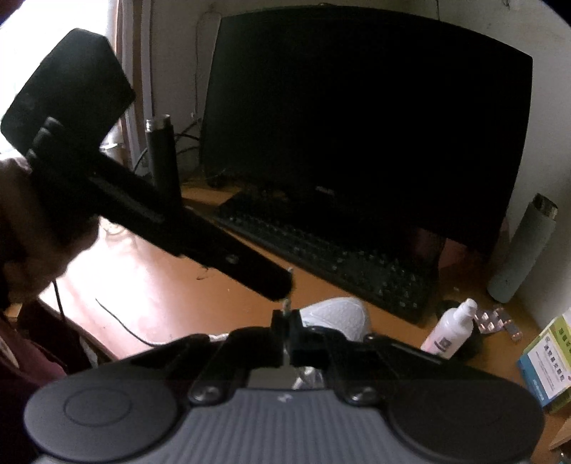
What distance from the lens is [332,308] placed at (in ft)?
0.99

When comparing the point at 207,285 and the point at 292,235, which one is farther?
the point at 292,235

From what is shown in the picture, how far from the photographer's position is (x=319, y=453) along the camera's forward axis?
35 millimetres

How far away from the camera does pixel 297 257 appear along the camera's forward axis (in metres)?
0.43

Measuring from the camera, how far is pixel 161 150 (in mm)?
489

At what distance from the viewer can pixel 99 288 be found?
37.2 centimetres

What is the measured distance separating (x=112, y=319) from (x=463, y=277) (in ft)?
2.01

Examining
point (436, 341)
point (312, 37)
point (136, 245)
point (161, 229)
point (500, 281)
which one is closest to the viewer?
point (161, 229)

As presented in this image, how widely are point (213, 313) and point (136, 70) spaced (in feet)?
2.17

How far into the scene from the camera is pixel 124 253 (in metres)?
0.45

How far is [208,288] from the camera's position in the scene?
0.39m

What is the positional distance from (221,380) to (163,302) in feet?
1.14

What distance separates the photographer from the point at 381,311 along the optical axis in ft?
1.21

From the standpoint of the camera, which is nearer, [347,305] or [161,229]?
[161,229]

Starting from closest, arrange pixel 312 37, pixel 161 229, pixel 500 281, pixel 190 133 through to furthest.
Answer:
pixel 161 229 < pixel 312 37 < pixel 500 281 < pixel 190 133

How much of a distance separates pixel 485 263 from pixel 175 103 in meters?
0.87

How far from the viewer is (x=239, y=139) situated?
0.44m

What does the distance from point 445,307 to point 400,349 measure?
34.9 centimetres

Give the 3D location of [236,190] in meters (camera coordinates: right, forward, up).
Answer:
(-0.122, 0.644, 0.153)

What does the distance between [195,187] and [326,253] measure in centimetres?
40.6

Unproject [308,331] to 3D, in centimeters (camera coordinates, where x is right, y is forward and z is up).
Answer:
(1.0, 11.2, -3.5)

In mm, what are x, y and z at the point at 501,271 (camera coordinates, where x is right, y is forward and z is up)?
(392, 364, -35)

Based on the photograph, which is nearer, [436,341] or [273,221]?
[436,341]
